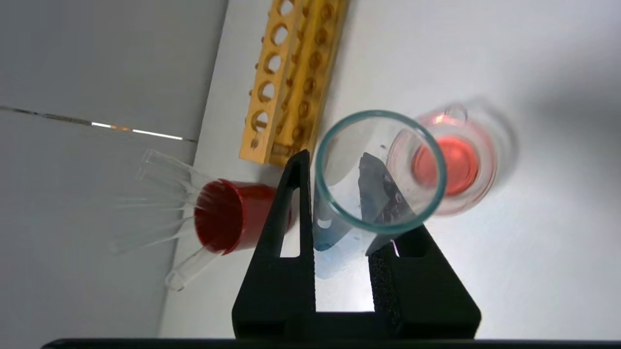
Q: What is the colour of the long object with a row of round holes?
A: Yellow
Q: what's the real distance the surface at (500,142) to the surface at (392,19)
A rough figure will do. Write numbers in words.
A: seventeen centimetres
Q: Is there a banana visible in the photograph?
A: No, no banana is visible.
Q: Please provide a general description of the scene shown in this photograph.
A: A black gripper holds a clear, round-rimmed vessel above a pale surface. Nearby are a rack with a row of holes, a cup-like container with clear items protruding from it, and a transparent vessel with reddish contents.
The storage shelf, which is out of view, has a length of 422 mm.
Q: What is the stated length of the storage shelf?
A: 422 mm
